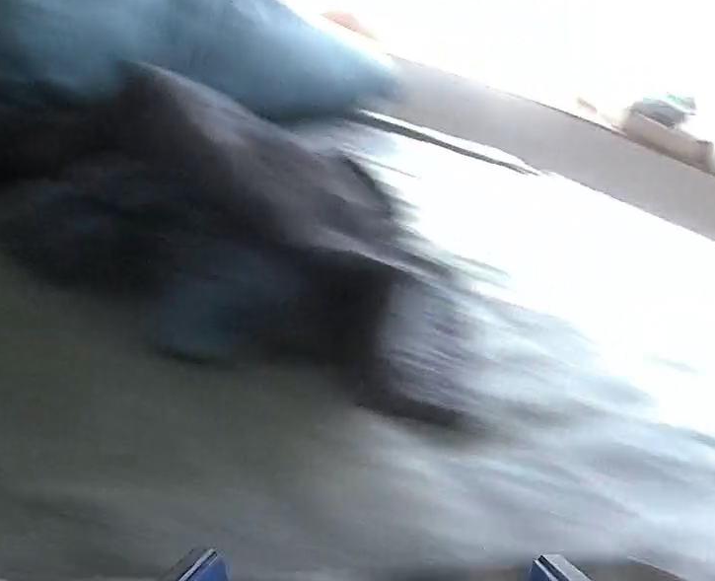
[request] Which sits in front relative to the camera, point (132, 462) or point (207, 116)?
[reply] The nearer to the camera, of point (132, 462) and point (207, 116), is point (132, 462).
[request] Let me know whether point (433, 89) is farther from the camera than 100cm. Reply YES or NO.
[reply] YES
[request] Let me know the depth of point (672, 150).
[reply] From the lens, point (672, 150) is about 216.2cm away.
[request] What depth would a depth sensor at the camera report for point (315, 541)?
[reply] The camera is separated from point (315, 541) by 29.3cm.
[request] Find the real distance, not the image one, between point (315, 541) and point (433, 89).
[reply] The direct distance between point (315, 541) and point (433, 89) works out to 199.6cm.
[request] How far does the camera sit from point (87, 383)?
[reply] The estimated depth of point (87, 383) from the camera is 35.4cm.
